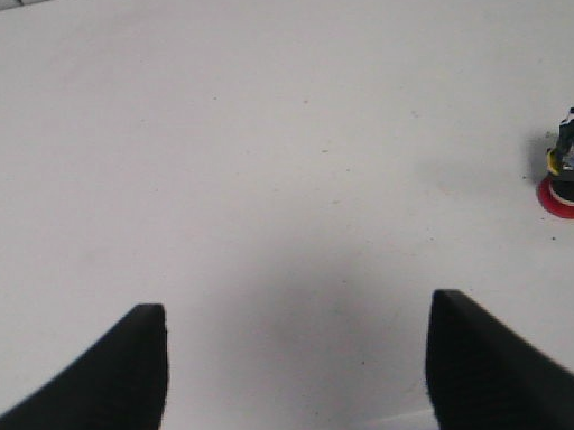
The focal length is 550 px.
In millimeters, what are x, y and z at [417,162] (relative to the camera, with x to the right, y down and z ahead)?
(93, -37, 386)

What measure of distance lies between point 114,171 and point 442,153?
0.25 m

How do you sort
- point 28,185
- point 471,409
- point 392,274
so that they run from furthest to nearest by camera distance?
point 28,185
point 392,274
point 471,409

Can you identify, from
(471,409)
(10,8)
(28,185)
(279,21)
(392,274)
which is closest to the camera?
(471,409)

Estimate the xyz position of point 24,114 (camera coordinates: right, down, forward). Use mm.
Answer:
(-222, -85, 475)

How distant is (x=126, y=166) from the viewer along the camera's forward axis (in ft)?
1.40

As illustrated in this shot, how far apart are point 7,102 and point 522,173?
1.396 ft

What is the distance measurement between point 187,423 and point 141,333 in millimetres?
246

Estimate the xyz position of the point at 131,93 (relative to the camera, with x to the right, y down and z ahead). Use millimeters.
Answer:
(-131, -103, 467)

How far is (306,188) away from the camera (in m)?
0.39

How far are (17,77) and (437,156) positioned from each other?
0.38m

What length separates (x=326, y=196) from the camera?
0.38 m

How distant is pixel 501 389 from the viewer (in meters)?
0.08

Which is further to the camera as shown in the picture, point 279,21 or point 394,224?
point 279,21

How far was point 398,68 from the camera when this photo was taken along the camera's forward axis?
434mm

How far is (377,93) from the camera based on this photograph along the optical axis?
0.42m

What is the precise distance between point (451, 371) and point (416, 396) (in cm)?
22.2

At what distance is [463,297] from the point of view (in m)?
0.11

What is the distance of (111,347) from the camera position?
9.4 cm

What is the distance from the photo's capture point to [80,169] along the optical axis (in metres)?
0.43

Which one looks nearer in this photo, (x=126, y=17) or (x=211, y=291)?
(x=211, y=291)

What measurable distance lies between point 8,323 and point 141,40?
0.866 ft
